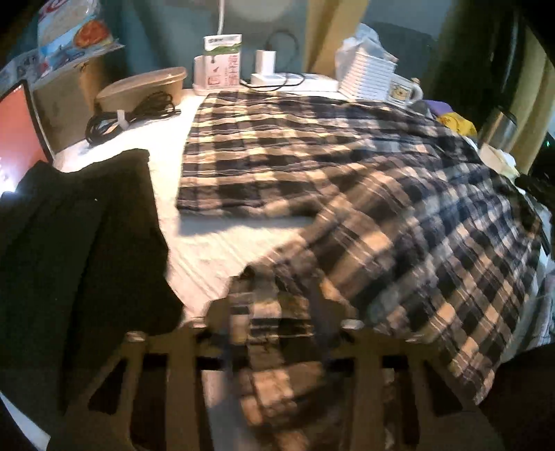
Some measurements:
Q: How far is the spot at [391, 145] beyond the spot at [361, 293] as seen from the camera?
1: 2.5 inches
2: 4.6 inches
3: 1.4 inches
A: 2
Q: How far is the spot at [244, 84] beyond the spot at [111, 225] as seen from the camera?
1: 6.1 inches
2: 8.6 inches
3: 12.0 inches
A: 2
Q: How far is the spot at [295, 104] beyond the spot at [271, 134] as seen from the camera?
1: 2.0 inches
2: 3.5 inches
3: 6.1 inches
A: 1
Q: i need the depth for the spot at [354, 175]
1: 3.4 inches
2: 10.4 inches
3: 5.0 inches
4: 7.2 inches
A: 4
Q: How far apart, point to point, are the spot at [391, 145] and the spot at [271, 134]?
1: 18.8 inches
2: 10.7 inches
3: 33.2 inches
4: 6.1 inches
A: 4
